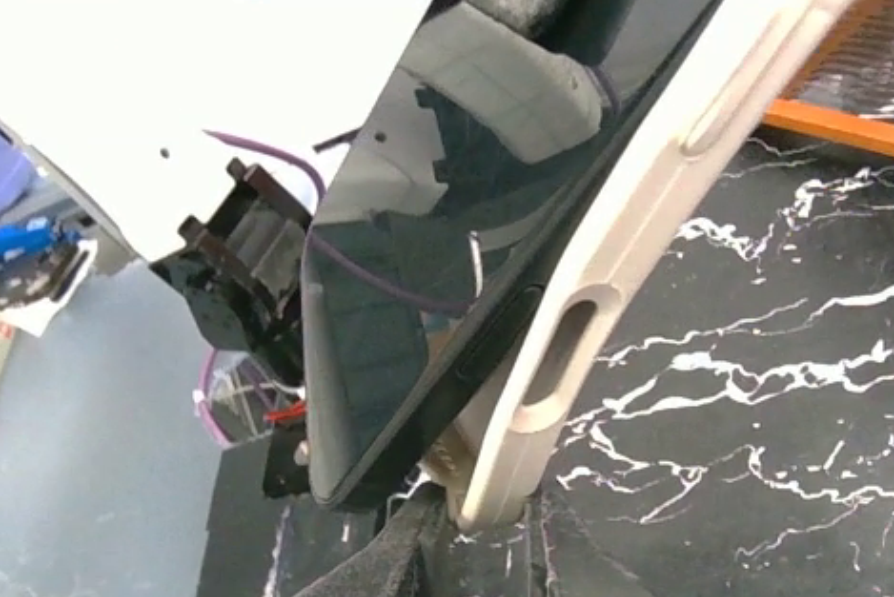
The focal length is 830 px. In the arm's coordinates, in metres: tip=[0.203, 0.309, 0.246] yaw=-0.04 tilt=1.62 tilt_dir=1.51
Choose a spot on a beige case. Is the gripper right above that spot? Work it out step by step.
Beige case: pixel (774, 18)
Going straight down, the gripper lands at: (487, 495)
Error right in the image ≈ 0.061 m
Error up in the image ≈ -0.016 m (measured in the arm's xy plane; from this camera angle, the point appears above the landing spot)
Image right, in the arm's axes = (cos(yaw), sin(yaw)) = (cos(-0.04), sin(-0.04)) = (0.999, -0.040)
Image up, in the arm's axes = (-sin(yaw), cos(yaw)) = (0.040, 0.999)
Move = error right × image right + error up × image up = 0.061 × (0.999, -0.040) + (-0.016) × (0.040, 0.999) = (0.060, -0.018) m
Target = tip + move = (0.203, 0.309) + (0.060, -0.018) = (0.263, 0.291) m
Distance to move = √(0.060² + (-0.018)²) = 0.063 m
Lined up (within 0.02 m)? 0.063 ≥ 0.02, so no
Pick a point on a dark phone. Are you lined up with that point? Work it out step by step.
Dark phone: pixel (498, 126)
Going straight down, the gripper lands at: (487, 495)
Error right in the image ≈ 0.029 m
Error up in the image ≈ 0.009 m
Image right, in the arm's axes = (cos(yaw), sin(yaw)) = (cos(-0.04), sin(-0.04)) = (0.999, -0.040)
Image up, in the arm's axes = (-sin(yaw), cos(yaw)) = (0.040, 0.999)
Move = error right × image right + error up × image up = 0.029 × (0.999, -0.040) + 0.009 × (0.040, 0.999) = (0.029, 0.008) m
Target = tip + move = (0.203, 0.309) + (0.029, 0.008) = (0.232, 0.317) m
Distance to move = √(0.029² + 0.008²) = 0.030 m
Lined up (within 0.02 m)? 0.030 ≥ 0.02, so no
